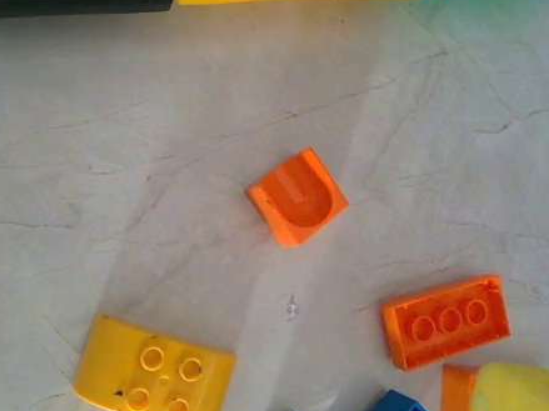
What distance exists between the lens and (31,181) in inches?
7.54

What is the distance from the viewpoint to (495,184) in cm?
27.9

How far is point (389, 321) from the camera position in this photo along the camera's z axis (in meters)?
0.239

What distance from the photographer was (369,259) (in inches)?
9.73

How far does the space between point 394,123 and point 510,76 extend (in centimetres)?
8.3

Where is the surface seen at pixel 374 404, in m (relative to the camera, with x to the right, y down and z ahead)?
(0.048, 0.096, 0.243)

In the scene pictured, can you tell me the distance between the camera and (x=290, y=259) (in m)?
0.232

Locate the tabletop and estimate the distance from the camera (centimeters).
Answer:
(16,154), 19.0 centimeters

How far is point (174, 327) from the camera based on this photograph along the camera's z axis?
209 mm

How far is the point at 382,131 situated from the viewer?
0.837 feet

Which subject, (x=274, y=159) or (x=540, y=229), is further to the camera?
(x=540, y=229)

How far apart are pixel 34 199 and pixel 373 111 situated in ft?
0.545

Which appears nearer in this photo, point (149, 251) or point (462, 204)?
point (149, 251)

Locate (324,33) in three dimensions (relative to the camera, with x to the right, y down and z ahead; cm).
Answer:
(2.4, -8.6, 24.7)

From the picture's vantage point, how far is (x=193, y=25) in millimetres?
222

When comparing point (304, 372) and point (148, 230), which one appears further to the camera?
point (304, 372)

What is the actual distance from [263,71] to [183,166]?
61 millimetres

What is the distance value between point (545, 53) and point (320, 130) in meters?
0.155
